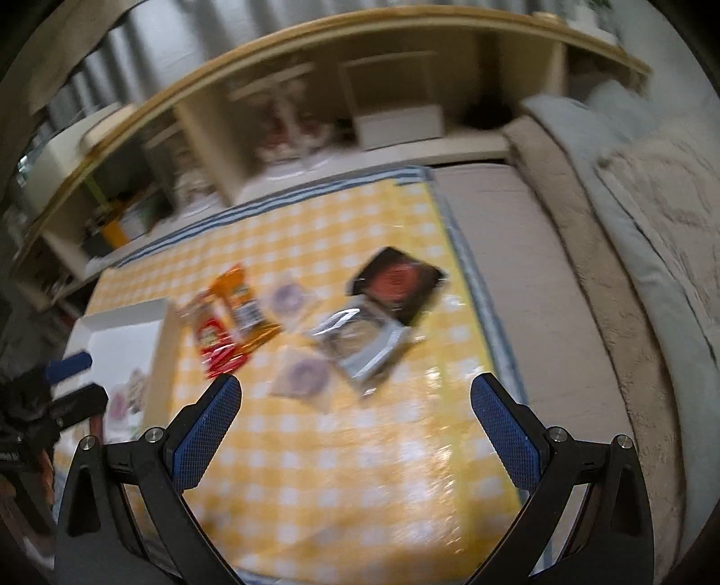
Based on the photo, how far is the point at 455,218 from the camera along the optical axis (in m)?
0.357

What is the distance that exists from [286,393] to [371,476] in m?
0.118

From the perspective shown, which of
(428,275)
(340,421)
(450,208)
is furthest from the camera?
(450,208)

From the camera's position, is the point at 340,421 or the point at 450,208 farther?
the point at 450,208

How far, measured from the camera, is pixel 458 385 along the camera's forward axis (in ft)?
0.738

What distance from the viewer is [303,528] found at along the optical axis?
0.175 meters

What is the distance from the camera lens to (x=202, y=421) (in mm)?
72

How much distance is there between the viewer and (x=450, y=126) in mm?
496

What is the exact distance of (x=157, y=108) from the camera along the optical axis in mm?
293

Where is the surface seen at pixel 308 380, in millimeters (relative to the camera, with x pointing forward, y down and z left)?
(265, 83, 46)

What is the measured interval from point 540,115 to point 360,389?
1.534 ft

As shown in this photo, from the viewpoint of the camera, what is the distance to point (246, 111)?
0.441 m

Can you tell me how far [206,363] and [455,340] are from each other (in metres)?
0.272

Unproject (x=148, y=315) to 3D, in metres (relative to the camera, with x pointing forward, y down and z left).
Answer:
(0.337, 0.029, 0.312)

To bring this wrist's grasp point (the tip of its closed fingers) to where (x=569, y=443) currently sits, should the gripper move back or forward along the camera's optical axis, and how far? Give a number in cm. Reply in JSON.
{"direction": "back", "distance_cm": 7.5}

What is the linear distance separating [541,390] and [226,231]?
48.4cm

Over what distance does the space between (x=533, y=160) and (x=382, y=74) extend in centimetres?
32.2

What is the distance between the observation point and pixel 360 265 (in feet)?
1.078

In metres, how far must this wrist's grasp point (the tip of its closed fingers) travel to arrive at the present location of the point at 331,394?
0.139

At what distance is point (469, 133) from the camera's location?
46.6 centimetres

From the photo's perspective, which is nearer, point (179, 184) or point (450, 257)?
point (450, 257)

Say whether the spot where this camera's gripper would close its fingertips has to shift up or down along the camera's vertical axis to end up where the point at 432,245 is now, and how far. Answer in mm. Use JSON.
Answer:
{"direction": "up", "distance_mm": 97}

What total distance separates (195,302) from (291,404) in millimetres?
193

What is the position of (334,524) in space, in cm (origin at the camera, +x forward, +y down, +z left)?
(17.5, 19.2, 1.7)

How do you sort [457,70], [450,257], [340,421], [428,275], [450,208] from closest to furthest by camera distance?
[340,421]
[428,275]
[450,257]
[450,208]
[457,70]

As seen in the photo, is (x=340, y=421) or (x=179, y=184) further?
(x=179, y=184)

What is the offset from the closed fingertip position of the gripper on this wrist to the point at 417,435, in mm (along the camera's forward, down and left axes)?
(83, 82, -53)
